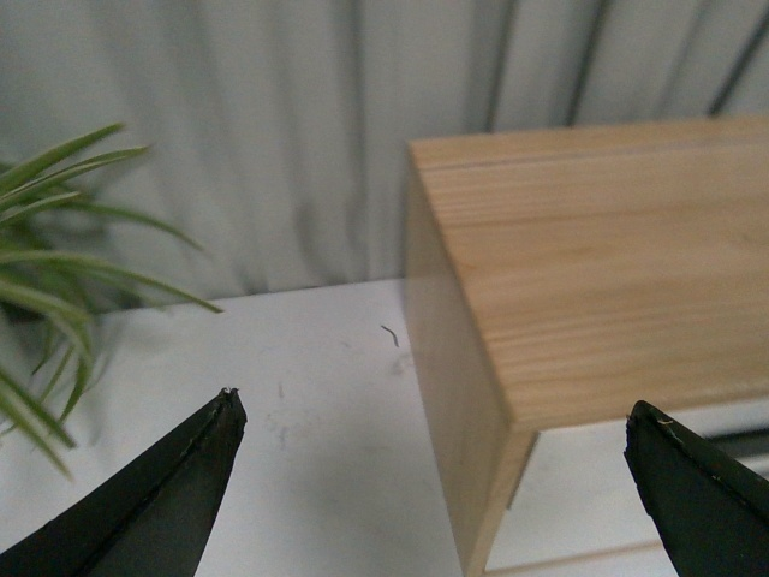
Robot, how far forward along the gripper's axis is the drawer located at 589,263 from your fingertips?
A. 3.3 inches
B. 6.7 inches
B
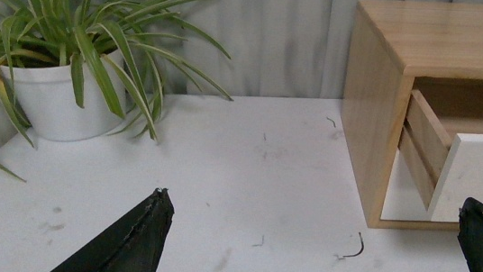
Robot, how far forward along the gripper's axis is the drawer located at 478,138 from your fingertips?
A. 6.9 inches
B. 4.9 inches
B
